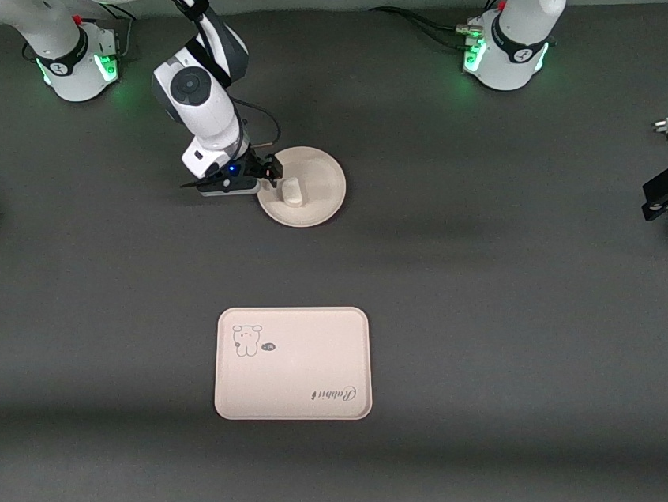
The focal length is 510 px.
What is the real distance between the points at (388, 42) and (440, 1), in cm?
18.4
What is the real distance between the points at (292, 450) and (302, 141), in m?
0.667
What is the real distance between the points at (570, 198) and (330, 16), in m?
0.726
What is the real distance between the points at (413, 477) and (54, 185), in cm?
98.3
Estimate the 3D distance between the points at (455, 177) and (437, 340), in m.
0.371
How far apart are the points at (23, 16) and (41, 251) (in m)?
0.478
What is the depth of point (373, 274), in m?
1.083
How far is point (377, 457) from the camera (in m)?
0.961
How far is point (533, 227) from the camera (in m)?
1.099
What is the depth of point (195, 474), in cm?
96.2
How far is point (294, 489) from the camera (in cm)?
94.6
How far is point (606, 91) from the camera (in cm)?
121.4
